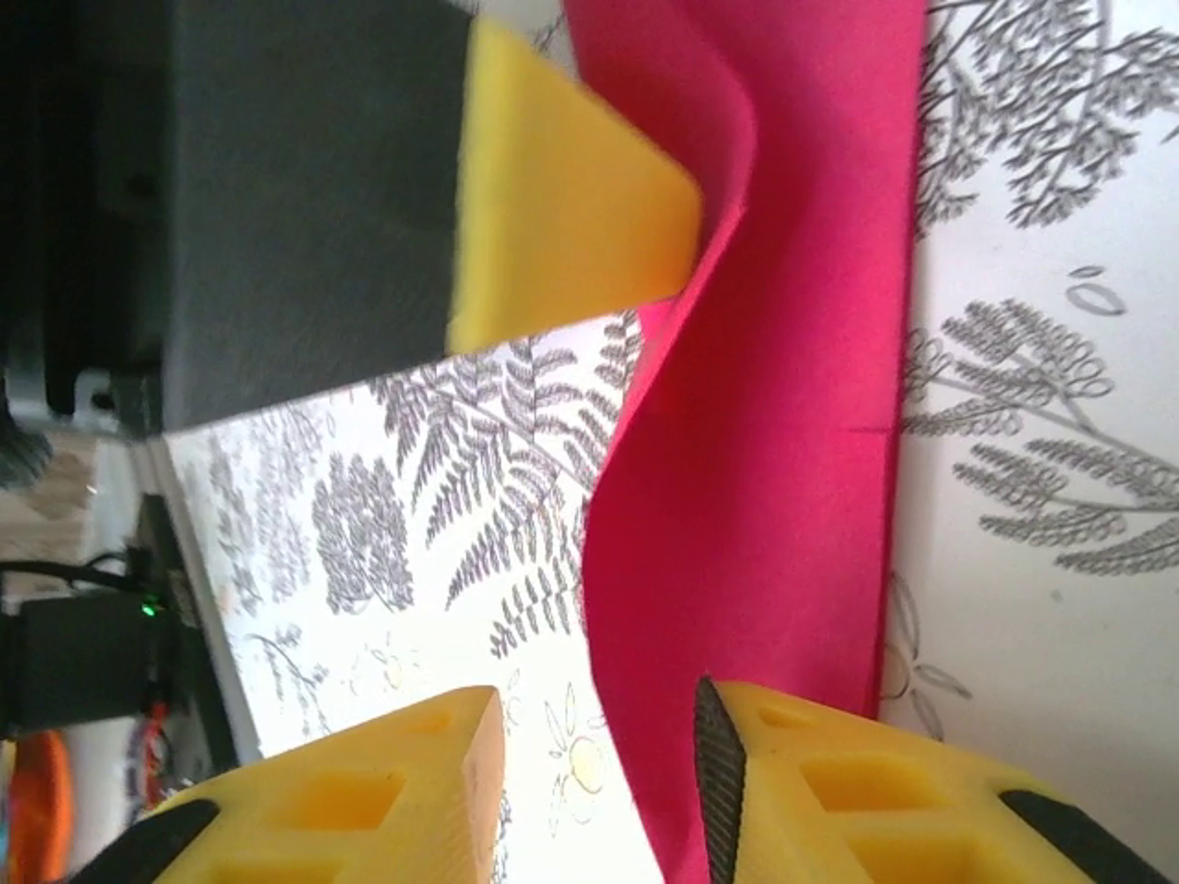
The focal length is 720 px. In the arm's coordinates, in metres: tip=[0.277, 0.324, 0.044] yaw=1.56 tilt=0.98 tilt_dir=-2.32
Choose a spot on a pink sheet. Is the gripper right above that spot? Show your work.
Pink sheet: at (743, 505)
Where the gripper would land: (725, 687)
Gap right in the image ~ 0.004 m
Gap up in the image ~ 0.028 m
Image right, in the arm's axes = (cos(yaw), sin(yaw)) = (cos(1.56), sin(1.56)) = (0.011, 1.000)
Image up, in the arm's axes = (-sin(yaw), cos(yaw)) = (-1.000, 0.011)
Move = gap right * image right + gap up * image up = 0.004 * (0.011, 1.000) + 0.028 * (-1.000, 0.011) = (-0.028, 0.004) m
New position = tip + move = (0.277, 0.324) + (-0.028, 0.004) = (0.249, 0.328) m
Distance to move = sqrt((-0.028)**2 + 0.004**2) = 0.028 m
Lined up (within 0.02 m)? 0.028 >= 0.02, so no
